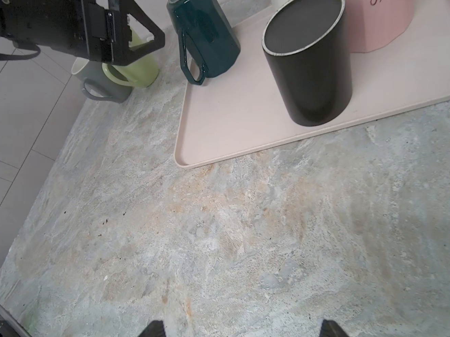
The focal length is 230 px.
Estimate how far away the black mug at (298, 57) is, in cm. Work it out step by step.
Actual size ≈ 8.1 cm
Edge pixels: (267, 61), (349, 53)
Size in the image = √((349 - 267)² + (61 - 53)²) = 82 px
Distance from the camera = focal length · actual size / size in the image = 230 · 8.1 / 82 = 22.7 cm
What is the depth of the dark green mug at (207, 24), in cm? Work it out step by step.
Actual size ≈ 8.4 cm
Edge pixels: (178, 39), (225, 16)
Size in the image = √((225 - 178)² + (39 - 16)²) = 52 px
Distance from the camera = focal length · actual size / size in the image = 230 · 8.4 / 52 = 37.2 cm
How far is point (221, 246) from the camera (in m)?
0.297
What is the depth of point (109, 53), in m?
0.276
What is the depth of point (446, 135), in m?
0.221
